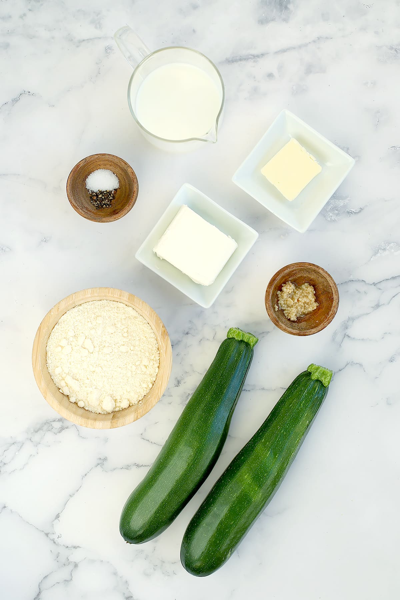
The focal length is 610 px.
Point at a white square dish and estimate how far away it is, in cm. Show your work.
Position in the image: (311, 191)
Endpoints: (280, 218), (306, 125)
Size in pixels = √((306 − 280)² + (218 − 125)²) = 97 px
True size ≈ 8.5 cm
Distance = focal length × true size / size in pixels = 610 × 8.5 / 97 = 53.5 cm
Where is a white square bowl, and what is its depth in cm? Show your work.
Position in the image: (213, 218)
Endpoints: (178, 289), (215, 204)
Size in pixels = √((215 − 178)² + (289 − 204)²) = 93 px
True size ≈ 8.1 cm
Distance = focal length × true size / size in pixels = 610 × 8.1 / 93 = 53.1 cm
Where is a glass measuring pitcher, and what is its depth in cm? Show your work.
Position in the image: (173, 93)
Endpoints: (123, 27), (210, 142)
Size in pixels = √((210 − 123)² + (142 − 27)²) = 144 px
True size ≈ 11.9 cm
Distance = focal length × true size / size in pixels = 610 × 11.9 / 144 = 50.4 cm
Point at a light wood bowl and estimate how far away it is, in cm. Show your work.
Position in the image: (64, 400)
Endpoints: (82, 424), (119, 290)
Size in pixels = √((119 − 82)² + (424 − 290)²) = 139 px
True size ≈ 11.7 cm
Distance = focal length × true size / size in pixels = 610 × 11.7 / 139 = 51.3 cm
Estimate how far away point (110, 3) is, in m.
0.554
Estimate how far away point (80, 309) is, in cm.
52.0
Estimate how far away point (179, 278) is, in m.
0.537
